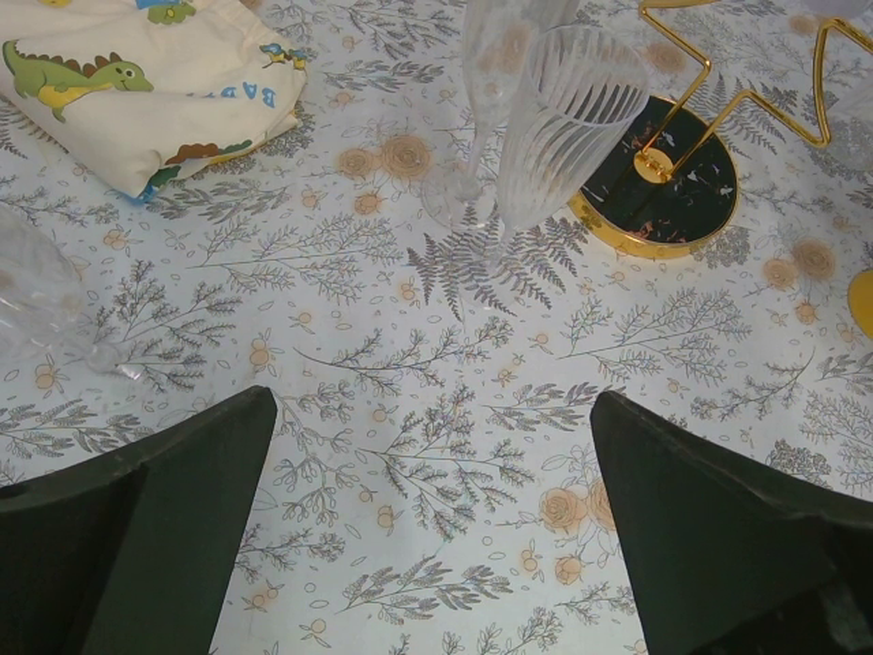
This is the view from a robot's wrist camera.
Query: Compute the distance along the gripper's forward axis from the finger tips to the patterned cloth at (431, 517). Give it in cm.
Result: 5.0 cm forward.
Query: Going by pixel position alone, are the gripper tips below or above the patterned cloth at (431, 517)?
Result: Above.
